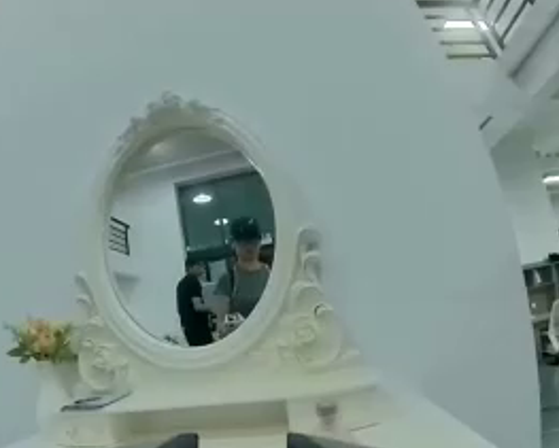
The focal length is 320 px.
What's the distance from my viewpoint to the point at (528, 328)?
65.8 centimeters
Depth of the point at (281, 262) from the viewer?
69.4 centimeters
Given the point at (375, 219) and the point at (126, 412), return the one closer to the camera.
The point at (126, 412)
So how far away from us is the point at (322, 149) in this picture?
79.7 centimeters
i need the depth for the point at (481, 35)
269.0 centimeters
